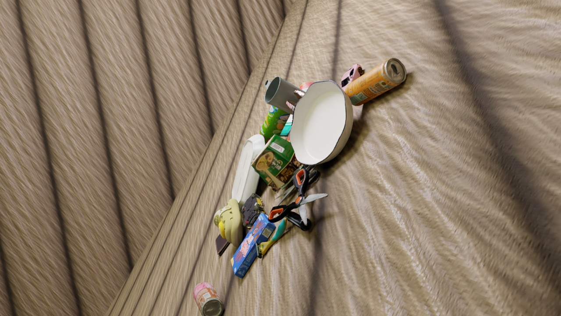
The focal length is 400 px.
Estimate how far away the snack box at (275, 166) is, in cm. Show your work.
Opposite edges: (290, 143), (263, 180)
True span parallel to the image plane ≈ 12.2 cm
Span in pixels = sqrt((290 - 263)^2 + (180 - 143)^2) = 46 px
Distance = focal length * true span / span in pixels = 400 * 12.2 / 46 = 106.1 cm
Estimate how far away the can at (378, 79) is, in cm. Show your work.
Opposite edges: (349, 97), (404, 66)
True span parallel to the image plane ≈ 13.9 cm
Span in pixels = sqrt((404 - 349)^2 + (97 - 66)^2) = 63 px
Distance = focal length * true span / span in pixels = 400 * 13.9 / 63 = 88.3 cm
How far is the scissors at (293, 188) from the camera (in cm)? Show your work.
Opposite edges: (274, 200), (317, 170)
True span parallel to the image plane ≈ 13.0 cm
Span in pixels = sqrt((317 - 274)^2 + (200 - 170)^2) = 52 px
Distance = focal length * true span / span in pixels = 400 * 13.0 / 52 = 100.0 cm
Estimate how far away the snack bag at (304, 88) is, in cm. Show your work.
Opposite edges: (309, 81), (286, 140)
True span parallel to the image plane ≈ 18.9 cm
Span in pixels = sqrt((309 - 286)^2 + (140 - 81)^2) = 63 px
Distance = focal length * true span / span in pixels = 400 * 18.9 / 63 = 120.0 cm
